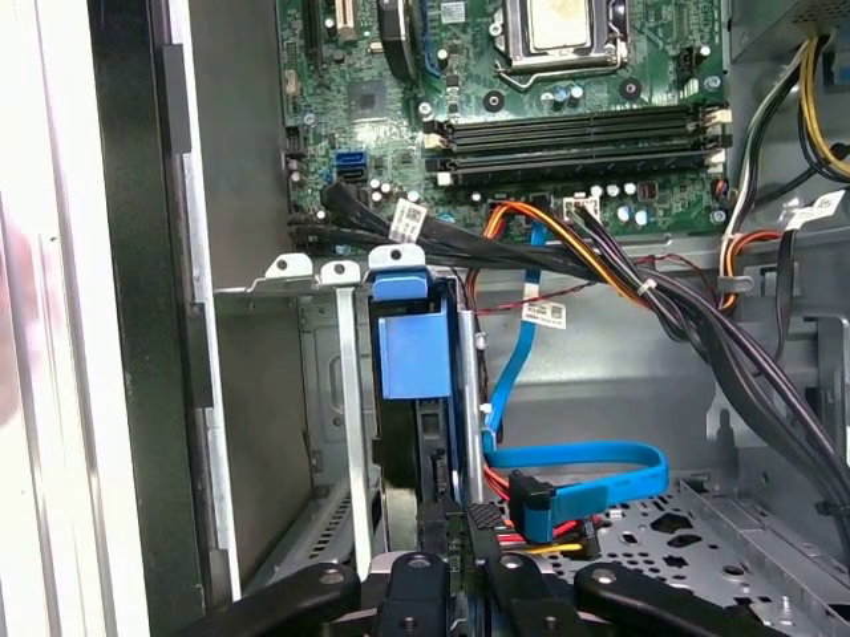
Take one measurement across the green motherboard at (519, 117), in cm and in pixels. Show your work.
Physical size ~ 21.7 cm
Edge pixels: (284, 117), (674, 117)
Size in the image = 674 - 284 = 390 px
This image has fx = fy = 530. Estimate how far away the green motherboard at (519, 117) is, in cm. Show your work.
Distance = focal length * physical size / size in the image = 530 * 21.7 / 390 = 29.5 cm
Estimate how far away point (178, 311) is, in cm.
15.4
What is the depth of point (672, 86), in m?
0.288
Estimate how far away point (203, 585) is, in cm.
15.8
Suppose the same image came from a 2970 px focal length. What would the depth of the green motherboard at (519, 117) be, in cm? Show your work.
Distance = focal length * physical size / size in the image = 2970 * 21.7 / 390 = 165.3 cm
